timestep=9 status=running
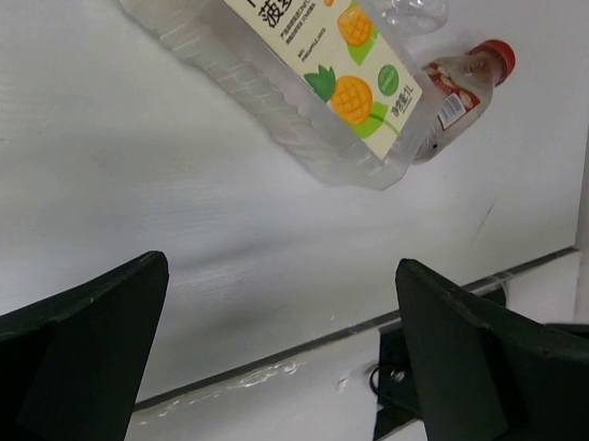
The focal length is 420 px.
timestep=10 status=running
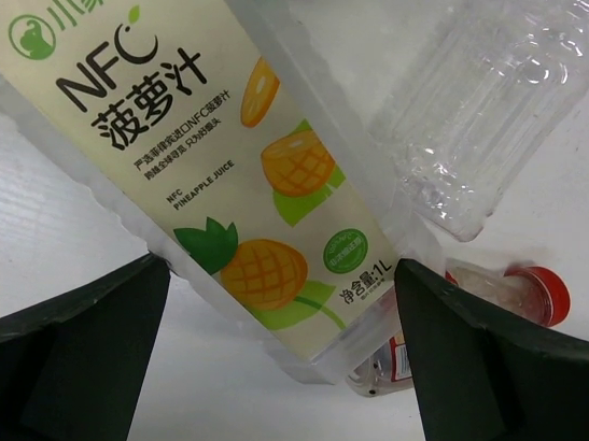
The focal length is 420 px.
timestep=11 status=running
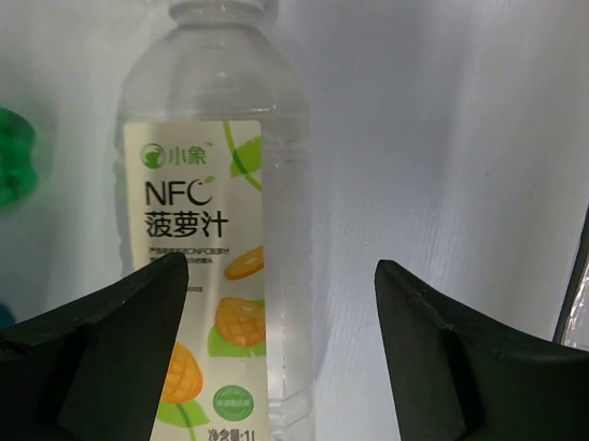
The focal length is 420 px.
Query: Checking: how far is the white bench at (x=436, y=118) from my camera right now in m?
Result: About 0.229 m
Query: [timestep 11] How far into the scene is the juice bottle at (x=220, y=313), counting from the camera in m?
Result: About 0.163 m
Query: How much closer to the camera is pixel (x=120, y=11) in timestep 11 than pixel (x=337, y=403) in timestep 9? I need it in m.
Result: 0.142 m
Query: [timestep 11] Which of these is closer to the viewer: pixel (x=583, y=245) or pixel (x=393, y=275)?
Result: Pixel (x=393, y=275)
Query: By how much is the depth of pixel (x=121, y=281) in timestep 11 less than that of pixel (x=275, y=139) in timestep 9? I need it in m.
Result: 0.174 m
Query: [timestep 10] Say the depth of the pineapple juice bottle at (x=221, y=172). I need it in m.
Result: About 0.117 m
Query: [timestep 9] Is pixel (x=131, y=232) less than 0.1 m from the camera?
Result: Nope
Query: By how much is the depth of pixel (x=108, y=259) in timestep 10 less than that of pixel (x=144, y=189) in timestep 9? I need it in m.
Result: 0.047 m
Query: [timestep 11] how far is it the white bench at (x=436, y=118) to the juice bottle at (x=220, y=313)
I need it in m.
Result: About 0.154 m
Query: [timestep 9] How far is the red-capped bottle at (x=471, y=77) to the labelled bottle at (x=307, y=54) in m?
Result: About 0.198 m
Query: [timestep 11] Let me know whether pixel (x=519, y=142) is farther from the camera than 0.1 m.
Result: Yep
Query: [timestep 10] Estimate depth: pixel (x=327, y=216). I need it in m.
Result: About 0.130 m
